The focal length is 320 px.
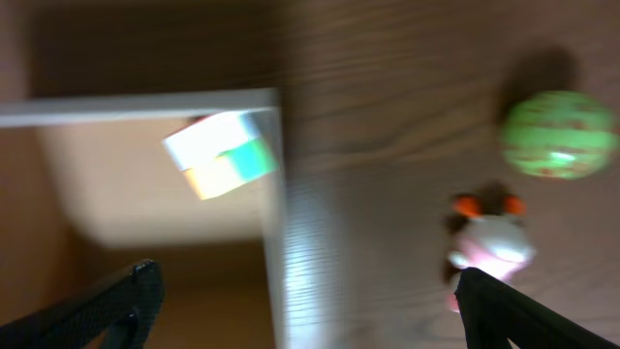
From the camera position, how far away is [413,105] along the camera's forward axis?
0.260m

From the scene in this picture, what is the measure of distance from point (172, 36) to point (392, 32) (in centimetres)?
16.5

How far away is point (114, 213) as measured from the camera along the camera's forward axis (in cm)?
27.1

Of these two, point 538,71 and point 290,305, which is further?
point 290,305

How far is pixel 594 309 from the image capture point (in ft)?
1.154

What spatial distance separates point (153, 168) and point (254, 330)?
15.6 cm

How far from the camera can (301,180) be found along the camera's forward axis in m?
0.275

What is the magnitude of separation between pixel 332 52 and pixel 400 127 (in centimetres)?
8.4

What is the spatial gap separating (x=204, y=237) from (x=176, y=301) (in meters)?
0.068

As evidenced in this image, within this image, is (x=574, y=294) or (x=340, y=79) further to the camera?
(x=574, y=294)

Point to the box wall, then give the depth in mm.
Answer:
(276,194), 276 mm

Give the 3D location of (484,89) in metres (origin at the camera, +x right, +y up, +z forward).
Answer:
(0.148, 0.070, 0.260)

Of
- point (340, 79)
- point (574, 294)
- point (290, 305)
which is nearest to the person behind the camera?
point (340, 79)

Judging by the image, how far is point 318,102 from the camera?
254 millimetres

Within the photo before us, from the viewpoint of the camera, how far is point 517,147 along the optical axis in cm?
23.8

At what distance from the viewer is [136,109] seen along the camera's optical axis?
16.6 centimetres

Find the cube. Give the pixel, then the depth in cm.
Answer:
[221,154], 20.8 cm

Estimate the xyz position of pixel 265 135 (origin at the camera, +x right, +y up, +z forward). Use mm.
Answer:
(-27, 25, 207)

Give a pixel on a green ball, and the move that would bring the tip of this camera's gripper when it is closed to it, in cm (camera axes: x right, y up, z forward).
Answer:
(558, 134), offset (17.3, 6.2, 11.9)

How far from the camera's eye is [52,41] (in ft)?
0.740
